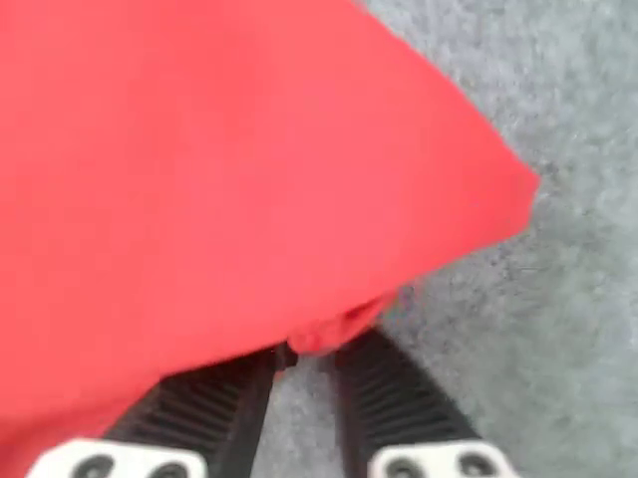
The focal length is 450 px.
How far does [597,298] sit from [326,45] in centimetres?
12.4

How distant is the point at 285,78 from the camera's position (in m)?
0.127

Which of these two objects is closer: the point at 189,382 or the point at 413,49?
the point at 189,382

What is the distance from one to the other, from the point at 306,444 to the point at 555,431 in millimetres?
89

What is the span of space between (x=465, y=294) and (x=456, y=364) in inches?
0.97

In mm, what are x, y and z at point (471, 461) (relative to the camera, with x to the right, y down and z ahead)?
(24, 37, 76)

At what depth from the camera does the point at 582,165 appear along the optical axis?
0.494 ft

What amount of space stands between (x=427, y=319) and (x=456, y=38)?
3.55 inches

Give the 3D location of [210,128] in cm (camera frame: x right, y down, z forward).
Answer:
(-3.3, -3.1, 12.6)

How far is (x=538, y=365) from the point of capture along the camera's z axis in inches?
6.19

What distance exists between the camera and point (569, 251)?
6.05 inches

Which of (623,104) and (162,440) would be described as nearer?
(162,440)

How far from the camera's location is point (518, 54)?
0.471 feet

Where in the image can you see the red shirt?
[220, 178]

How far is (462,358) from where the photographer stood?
6.03 inches

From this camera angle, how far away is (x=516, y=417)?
6.25 inches

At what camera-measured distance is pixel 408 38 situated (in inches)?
5.47
